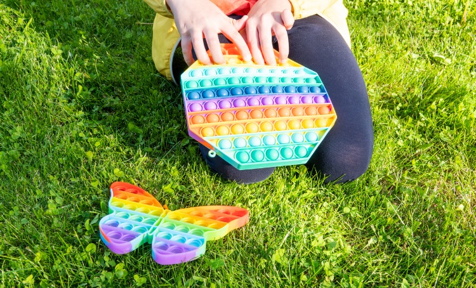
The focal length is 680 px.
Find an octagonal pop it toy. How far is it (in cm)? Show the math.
Pixel: (256, 111)
Edge pixels: (184, 96), (331, 126)
Apparent size = √((331 − 184)² + (126 − 96)²) = 150 px
Actual size ≈ 20.0 cm
Depth = focal length × actual size / apparent size = 680 × 20.0 / 150 = 90.7 cm
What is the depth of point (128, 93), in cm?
113.4
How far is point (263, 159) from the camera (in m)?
0.863
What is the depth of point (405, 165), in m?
1.058
